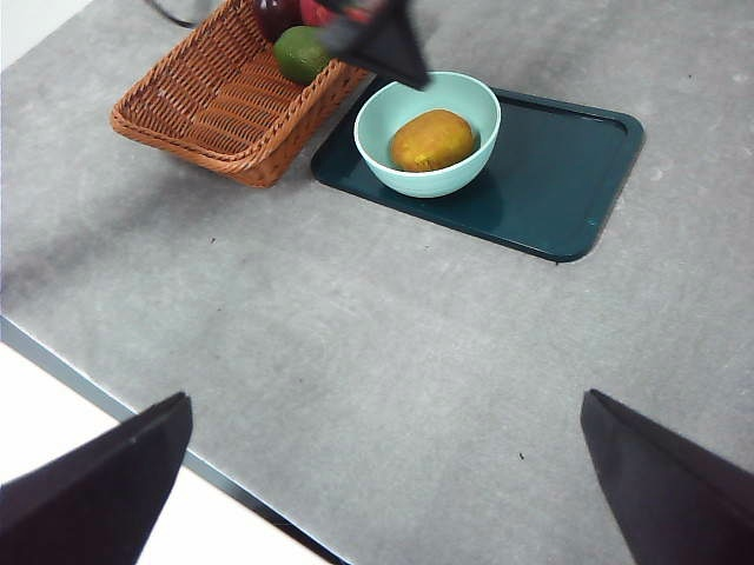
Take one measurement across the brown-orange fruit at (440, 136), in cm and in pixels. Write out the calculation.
Actual size ≈ 7.1 cm
Edge pixels: (392, 161), (468, 123)
Size in pixels = √((468 − 392)² + (161 − 123)²) = 85 px
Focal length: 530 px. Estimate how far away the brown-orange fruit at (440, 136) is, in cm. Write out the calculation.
Distance = focal length × actual size ÷ size in pixels = 530 × 7.1 ÷ 85 = 44.3 cm
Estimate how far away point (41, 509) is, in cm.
7.7
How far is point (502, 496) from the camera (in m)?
0.329
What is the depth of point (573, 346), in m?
0.372
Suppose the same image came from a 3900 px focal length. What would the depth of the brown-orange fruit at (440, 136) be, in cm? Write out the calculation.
Distance = focal length × actual size ÷ size in pixels = 3900 × 7.1 ÷ 85 = 325.8 cm
